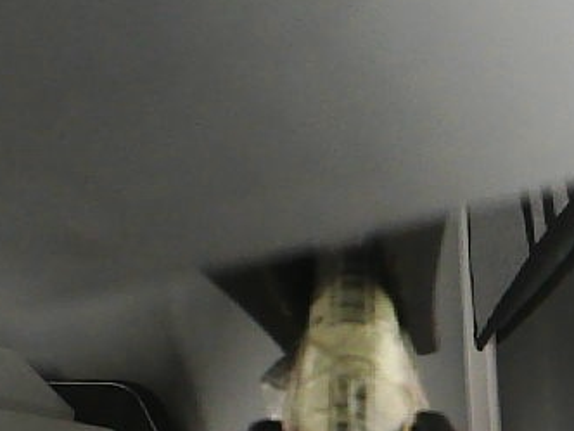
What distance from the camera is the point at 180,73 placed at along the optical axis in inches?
2.09

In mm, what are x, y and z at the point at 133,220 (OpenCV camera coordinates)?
(-11, 0, 63)

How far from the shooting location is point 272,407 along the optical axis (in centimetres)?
13.7

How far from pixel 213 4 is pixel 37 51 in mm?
11

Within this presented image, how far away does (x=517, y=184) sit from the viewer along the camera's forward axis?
0.06 metres

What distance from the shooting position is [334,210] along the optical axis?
6.5 cm

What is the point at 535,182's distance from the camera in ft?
0.21

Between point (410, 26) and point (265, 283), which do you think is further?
point (265, 283)

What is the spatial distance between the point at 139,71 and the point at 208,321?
112.0 cm

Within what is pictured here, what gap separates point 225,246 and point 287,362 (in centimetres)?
7.2

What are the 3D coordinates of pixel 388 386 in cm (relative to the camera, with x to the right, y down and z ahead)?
(1.4, 2.4, 11.5)

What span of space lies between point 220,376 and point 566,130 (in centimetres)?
108.9

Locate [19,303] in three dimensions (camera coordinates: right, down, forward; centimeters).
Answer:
(-2.1, 0.7, 6.9)

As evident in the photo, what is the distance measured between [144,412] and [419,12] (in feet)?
3.11

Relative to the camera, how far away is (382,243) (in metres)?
0.13

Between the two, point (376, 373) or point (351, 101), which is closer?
point (351, 101)

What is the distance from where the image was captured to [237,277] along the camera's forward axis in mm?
129

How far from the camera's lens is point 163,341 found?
44.99 inches

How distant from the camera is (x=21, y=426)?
2.326 ft

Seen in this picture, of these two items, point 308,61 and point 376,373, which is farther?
point 376,373

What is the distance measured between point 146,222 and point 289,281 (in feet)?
0.24
